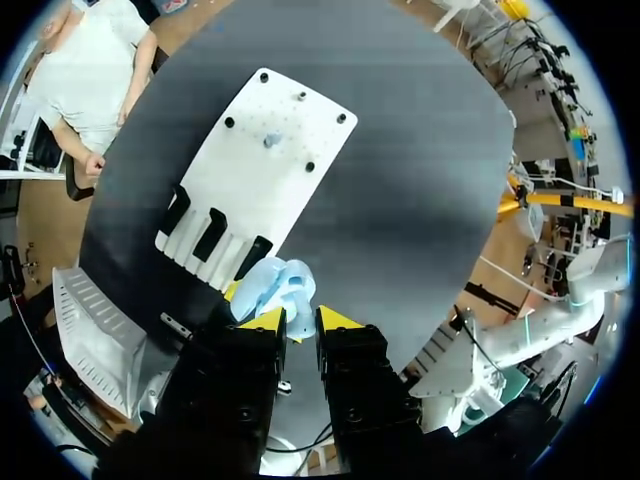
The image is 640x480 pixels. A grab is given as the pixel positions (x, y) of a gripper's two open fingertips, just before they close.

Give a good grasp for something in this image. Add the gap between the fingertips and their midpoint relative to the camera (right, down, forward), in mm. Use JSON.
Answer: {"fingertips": [[167, 202], [190, 218]], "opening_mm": 42, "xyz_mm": [-167, -30, 235]}

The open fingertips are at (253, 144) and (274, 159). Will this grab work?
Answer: No

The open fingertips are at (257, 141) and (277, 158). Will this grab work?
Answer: No

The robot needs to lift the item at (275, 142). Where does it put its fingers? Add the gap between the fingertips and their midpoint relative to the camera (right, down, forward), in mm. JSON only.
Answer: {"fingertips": [[270, 129], [276, 153]], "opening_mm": 33, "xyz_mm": [-43, -112, 240]}

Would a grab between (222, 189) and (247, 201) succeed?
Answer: No

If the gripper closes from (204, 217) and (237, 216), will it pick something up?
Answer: Yes

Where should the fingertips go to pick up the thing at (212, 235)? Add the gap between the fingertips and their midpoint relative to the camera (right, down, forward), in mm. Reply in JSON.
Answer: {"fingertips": [[200, 225], [229, 243]], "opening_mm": 44, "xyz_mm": [-116, 1, 245]}

